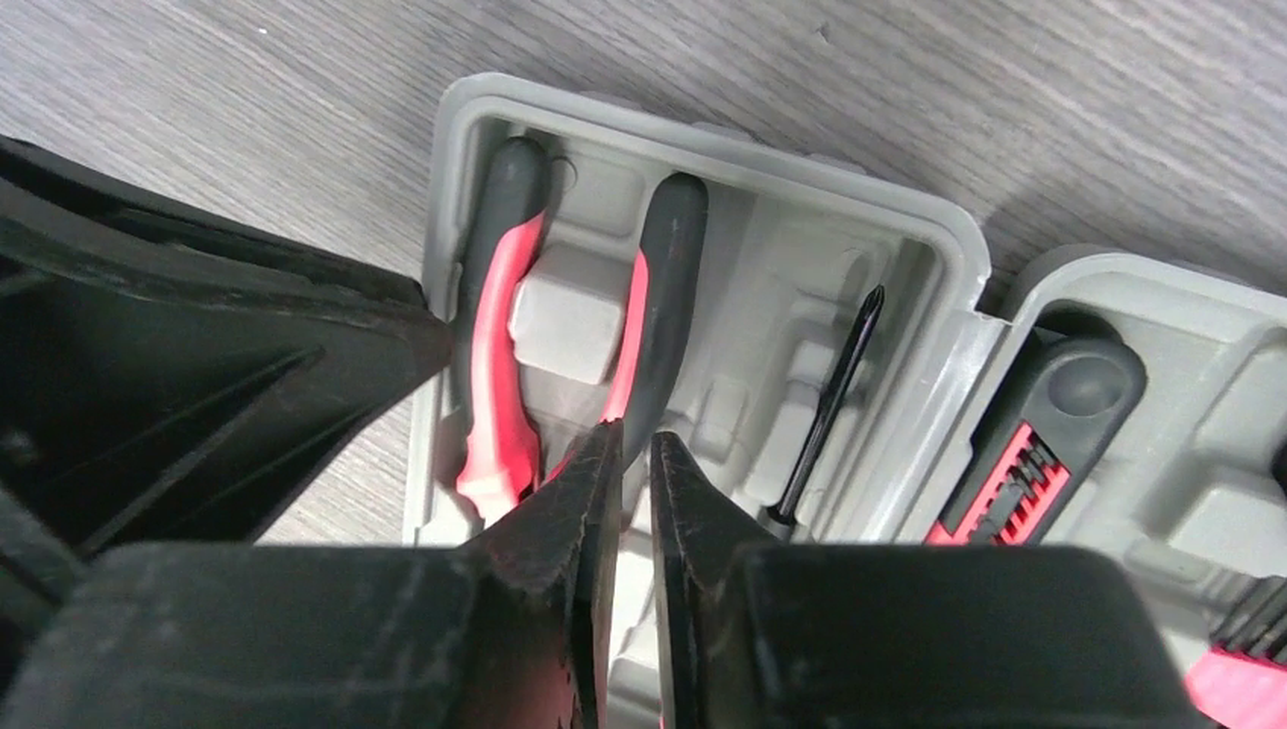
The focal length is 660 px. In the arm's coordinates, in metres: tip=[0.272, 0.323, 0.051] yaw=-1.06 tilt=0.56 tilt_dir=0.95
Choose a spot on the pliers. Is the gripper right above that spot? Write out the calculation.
Pliers: pixel (498, 479)
Where the gripper would land: (651, 412)
Error right in the image ~ -0.043 m
Error up in the image ~ -0.025 m
Image right, in the arm's axes = (cos(yaw), sin(yaw)) = (cos(-1.06), sin(-1.06)) = (0.489, -0.872)
Image up, in the arm's axes = (-sin(yaw), cos(yaw)) = (0.872, 0.489)
Move = error right * image right + error up * image up = -0.043 * (0.489, -0.872) + (-0.025) * (0.872, 0.489) = (-0.043, 0.025) m
Goal = tip + move = (0.272, 0.323) + (-0.043, 0.025) = (0.229, 0.348) m
Distance to move = sqrt((-0.043)**2 + 0.025**2) = 0.050 m
Lined up (within 0.02 m)? 0.050 >= 0.02, so no
